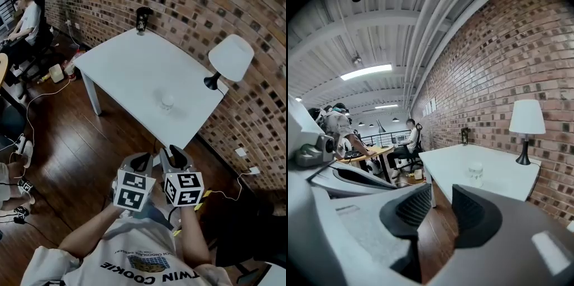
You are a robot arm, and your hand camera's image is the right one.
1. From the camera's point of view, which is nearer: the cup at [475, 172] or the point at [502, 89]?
cup at [475, 172]
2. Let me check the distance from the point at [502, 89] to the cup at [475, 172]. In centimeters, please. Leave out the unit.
69.1
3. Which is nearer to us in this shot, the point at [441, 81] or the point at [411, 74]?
point at [441, 81]
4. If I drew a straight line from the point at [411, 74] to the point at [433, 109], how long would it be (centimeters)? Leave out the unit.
141.1
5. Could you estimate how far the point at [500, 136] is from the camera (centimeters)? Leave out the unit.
57.8
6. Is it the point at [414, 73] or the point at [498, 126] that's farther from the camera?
point at [414, 73]
